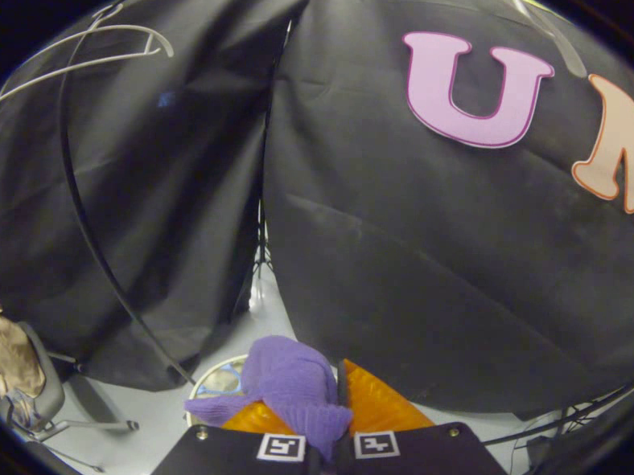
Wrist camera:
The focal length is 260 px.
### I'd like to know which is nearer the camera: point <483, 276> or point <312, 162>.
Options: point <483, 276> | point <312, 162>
point <483, 276>

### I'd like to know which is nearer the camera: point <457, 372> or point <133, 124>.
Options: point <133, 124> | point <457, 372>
point <133, 124>

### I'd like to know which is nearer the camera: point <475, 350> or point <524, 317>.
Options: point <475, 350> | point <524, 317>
point <524, 317>

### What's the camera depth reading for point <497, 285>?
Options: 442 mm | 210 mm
442 mm

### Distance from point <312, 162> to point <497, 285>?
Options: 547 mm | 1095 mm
547 mm

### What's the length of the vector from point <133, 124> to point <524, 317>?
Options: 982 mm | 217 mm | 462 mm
982 mm

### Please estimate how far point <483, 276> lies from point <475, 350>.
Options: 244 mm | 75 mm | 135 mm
244 mm

